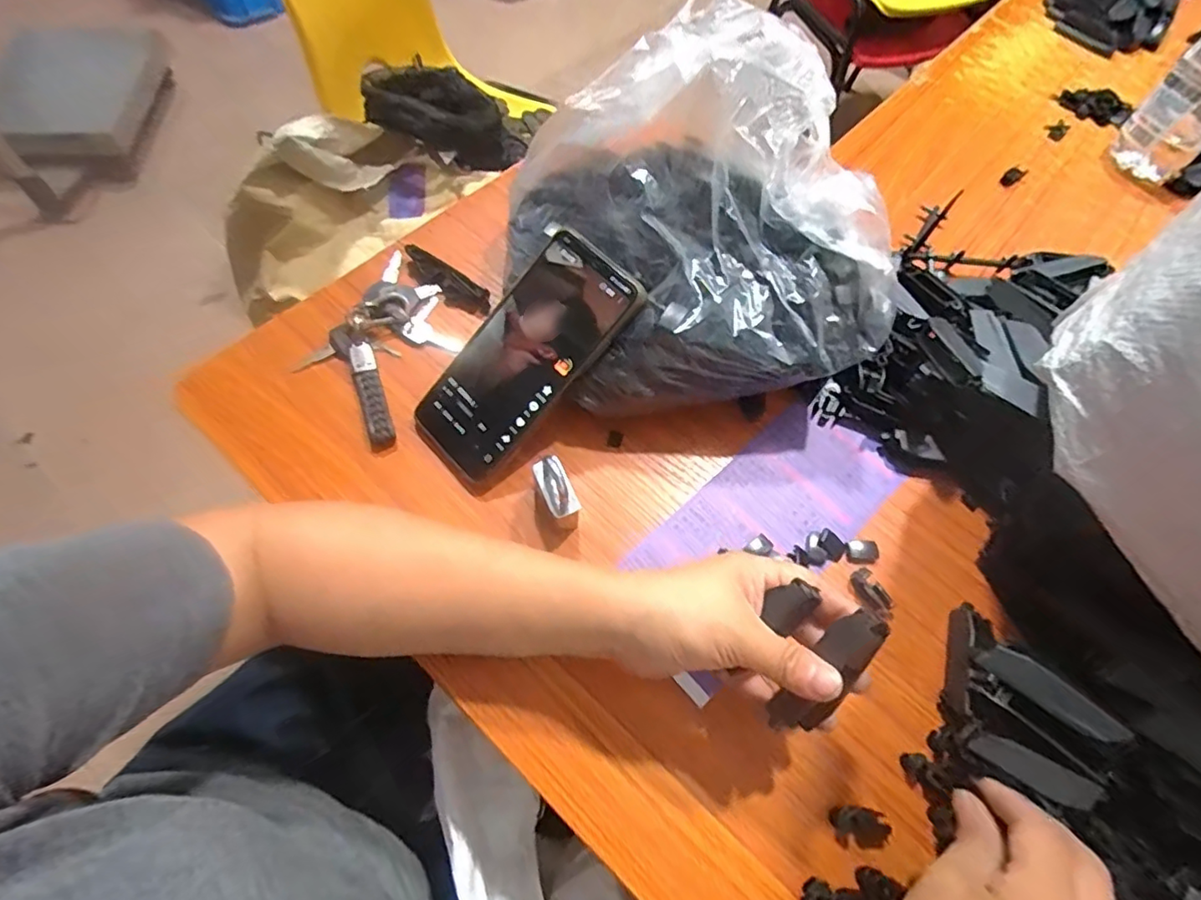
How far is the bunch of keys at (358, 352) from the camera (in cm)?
42.5
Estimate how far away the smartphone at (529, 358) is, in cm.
37.8
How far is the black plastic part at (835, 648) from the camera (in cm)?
27.6
